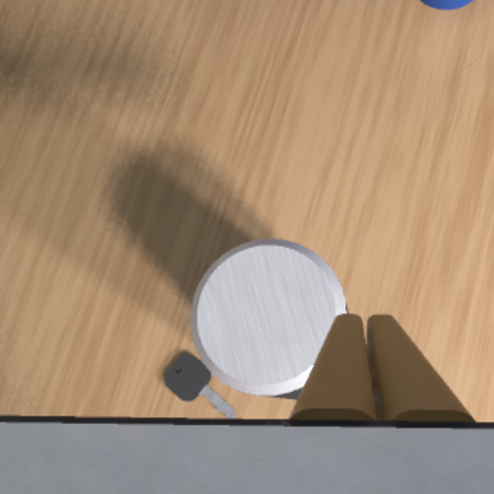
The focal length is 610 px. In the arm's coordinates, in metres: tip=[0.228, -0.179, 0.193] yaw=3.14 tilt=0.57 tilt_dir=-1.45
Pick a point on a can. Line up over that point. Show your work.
Can: at (265, 315)
Spot straight below the gripper: (369, 380)
Offset right in the picture: about -0.042 m
Offset up in the picture: about 0.020 m
Picture right, in the arm's axes = (cos(yaw), sin(yaw)) = (cos(3.14), sin(3.14)) = (-1.000, 0.002)
Picture up, in the arm's axes = (-sin(yaw), cos(yaw)) = (-0.002, -1.000)
Move = offset right * picture right + offset up * picture up = -0.042 * (-1.000, 0.002) + 0.020 * (-0.002, -1.000) = (0.042, -0.020) m
Target = tip + move = (0.228, -0.179) + (0.042, -0.020) = (0.270, -0.199) m
Distance to move = sqrt(0.042^2 + (-0.020)^2) = 0.047 m
Already lined up (within 0.02 m)? 0.047 >= 0.02, so no
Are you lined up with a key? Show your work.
Key: at (195, 383)
Spot straight below the gripper: (369, 380)
Offset right in the picture: about -0.104 m
Offset up in the picture: about -0.002 m
Picture right, in the arm's axes = (cos(yaw), sin(yaw)) = (cos(3.14), sin(3.14)) = (-1.000, 0.002)
Picture up, in the arm's axes = (-sin(yaw), cos(yaw)) = (-0.002, -1.000)
Move = offset right * picture right + offset up * picture up = -0.104 * (-1.000, 0.002) + (-0.002) * (-0.002, -1.000) = (0.104, 0.002) m
Target = tip + move = (0.228, -0.179) + (0.104, 0.002) = (0.332, -0.177) m
Distance to move = sqrt(0.104^2 + 0.002^2) = 0.104 m
Lined up (within 0.02 m)? 0.104 >= 0.02, so no
